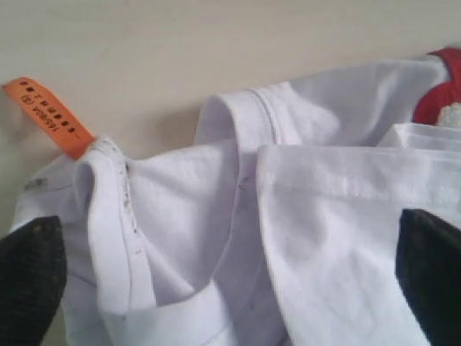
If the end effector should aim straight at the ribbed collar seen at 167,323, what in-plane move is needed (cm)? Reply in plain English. The gripper is lined up with the ribbed collar seen at 167,323 once it moves 2.3 cm to the left and 4.8 cm down.
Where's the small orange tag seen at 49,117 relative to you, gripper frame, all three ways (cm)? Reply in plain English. Reaching the small orange tag seen at 49,117 means the fingers travel 8.1 cm to the left, 0.9 cm up and 8.3 cm forward.
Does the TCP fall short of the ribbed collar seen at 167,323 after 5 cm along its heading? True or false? false
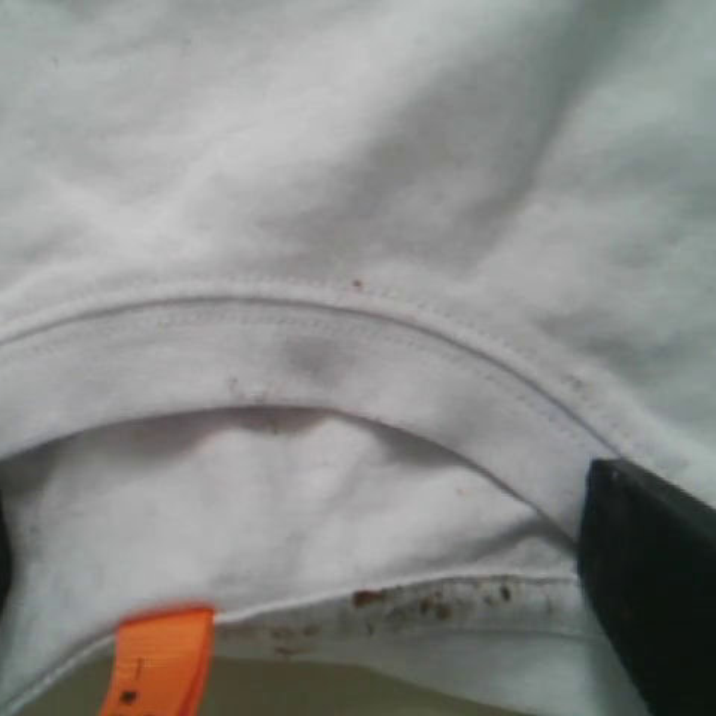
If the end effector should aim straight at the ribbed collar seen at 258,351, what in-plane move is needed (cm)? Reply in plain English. The gripper is lined up with the ribbed collar seen at 258,351 once it moves 0.6 cm to the left and 2.5 cm up.
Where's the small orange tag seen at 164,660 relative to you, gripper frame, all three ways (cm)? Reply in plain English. Reaching the small orange tag seen at 164,660 means the fingers travel 1.9 cm to the left, 1.0 cm down and 1.9 cm back.
